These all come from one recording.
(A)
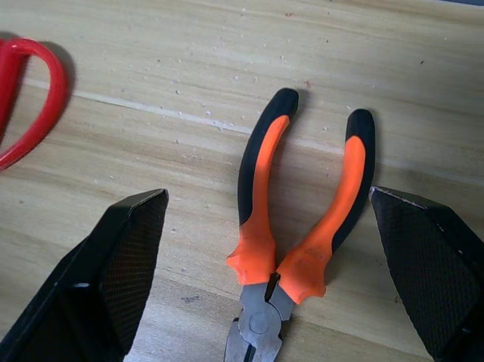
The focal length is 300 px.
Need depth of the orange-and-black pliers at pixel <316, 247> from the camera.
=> 12.5 centimeters
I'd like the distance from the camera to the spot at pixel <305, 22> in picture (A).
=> 16.8 centimeters
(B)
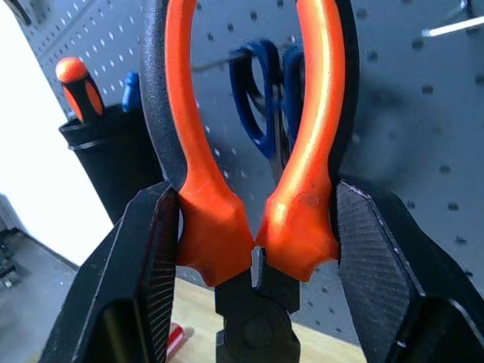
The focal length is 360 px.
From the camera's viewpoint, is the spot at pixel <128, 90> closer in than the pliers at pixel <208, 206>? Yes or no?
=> no
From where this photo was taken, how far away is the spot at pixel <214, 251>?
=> 9.0 centimeters
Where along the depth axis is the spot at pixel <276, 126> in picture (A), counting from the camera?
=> 13.8 centimeters
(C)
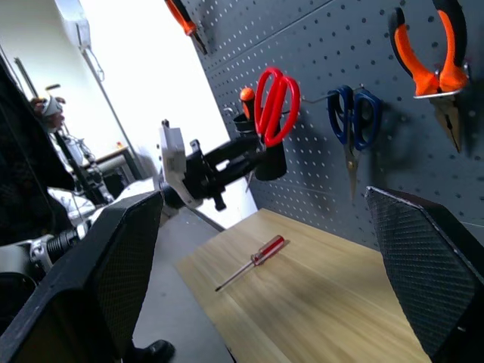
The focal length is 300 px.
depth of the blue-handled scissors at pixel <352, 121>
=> 37.3 centimeters
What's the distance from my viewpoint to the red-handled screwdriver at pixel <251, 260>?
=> 61.1 centimeters
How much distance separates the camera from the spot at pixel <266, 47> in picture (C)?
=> 48.7 centimeters
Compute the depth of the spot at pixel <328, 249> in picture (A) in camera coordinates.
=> 12.5 centimeters
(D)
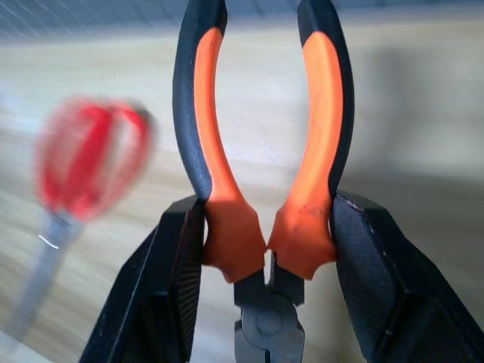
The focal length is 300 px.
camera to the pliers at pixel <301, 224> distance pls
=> 8.4 centimeters
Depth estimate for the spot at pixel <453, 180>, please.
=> 12.7 centimeters
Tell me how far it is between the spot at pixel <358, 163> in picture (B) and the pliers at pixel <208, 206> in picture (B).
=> 22.0 centimeters
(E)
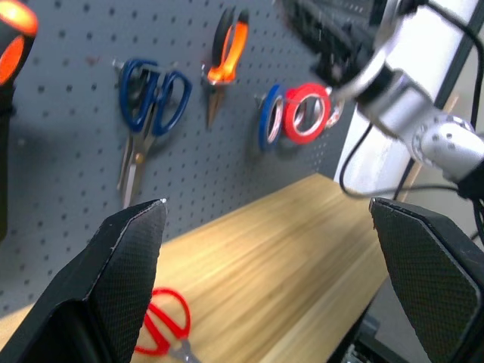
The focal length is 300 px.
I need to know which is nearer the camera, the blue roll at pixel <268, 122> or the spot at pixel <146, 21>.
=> the spot at pixel <146, 21>
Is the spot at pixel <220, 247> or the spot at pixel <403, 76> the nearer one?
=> the spot at pixel <403, 76>
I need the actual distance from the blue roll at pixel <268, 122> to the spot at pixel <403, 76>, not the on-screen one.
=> 23.1 centimeters
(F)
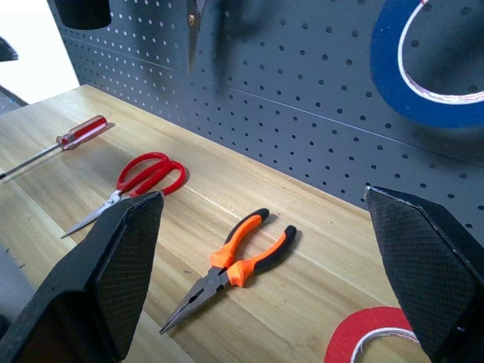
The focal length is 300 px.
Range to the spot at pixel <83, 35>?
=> 54.8 centimeters
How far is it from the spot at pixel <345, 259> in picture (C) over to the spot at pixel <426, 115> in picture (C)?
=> 28.8 centimeters
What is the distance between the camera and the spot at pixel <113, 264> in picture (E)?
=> 6.6 centimeters
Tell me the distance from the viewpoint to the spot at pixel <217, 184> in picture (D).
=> 8.4 centimeters
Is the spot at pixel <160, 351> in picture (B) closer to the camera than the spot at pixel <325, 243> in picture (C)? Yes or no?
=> yes
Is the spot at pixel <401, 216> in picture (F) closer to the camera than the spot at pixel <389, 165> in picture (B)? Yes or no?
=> yes
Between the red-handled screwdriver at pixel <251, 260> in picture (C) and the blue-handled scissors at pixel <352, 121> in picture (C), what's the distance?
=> 35.7 centimeters
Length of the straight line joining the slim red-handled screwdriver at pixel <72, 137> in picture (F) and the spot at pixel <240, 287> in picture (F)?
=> 36.7 centimeters
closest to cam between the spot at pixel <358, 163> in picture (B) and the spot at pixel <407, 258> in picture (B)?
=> the spot at pixel <407, 258> in picture (B)
